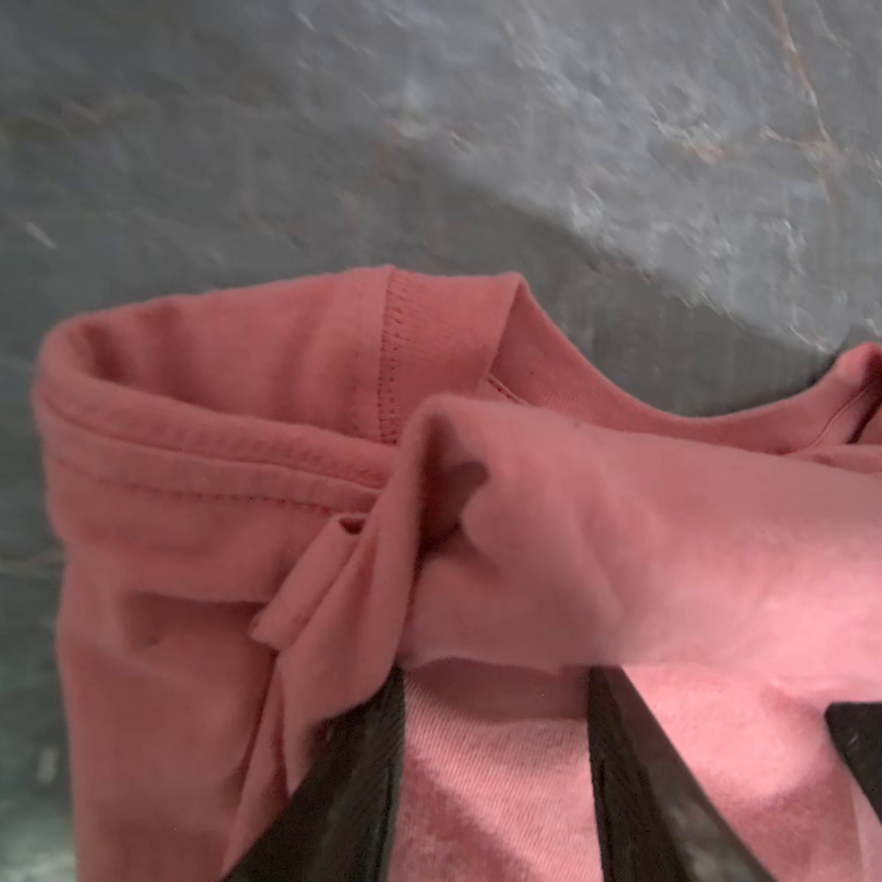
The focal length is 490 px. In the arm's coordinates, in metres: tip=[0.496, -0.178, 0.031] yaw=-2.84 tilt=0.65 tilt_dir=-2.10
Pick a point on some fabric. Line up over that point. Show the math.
Fabric: pixel (357, 479)
Going straight down, the gripper lands at: (472, 683)
Offset right in the picture: about -0.024 m
Offset up in the picture: about 0.042 m
Picture right, in the arm's axes = (cos(yaw), sin(yaw)) = (cos(-2.84), sin(-2.84)) = (-0.955, -0.297)
Picture up, in the arm's axes = (-sin(yaw), cos(yaw)) = (0.297, -0.955)
Move = offset right * picture right + offset up * picture up = -0.024 * (-0.955, -0.297) + 0.042 * (0.297, -0.955) = (0.035, -0.033) m
Goal = tip + move = (0.496, -0.178) + (0.035, -0.033) = (0.531, -0.211) m
Length of the move = sqrt(0.035^2 + (-0.033)^2) = 0.048 m
Lined up to begin with (within 0.02 m)? 0.048 >= 0.02, so no
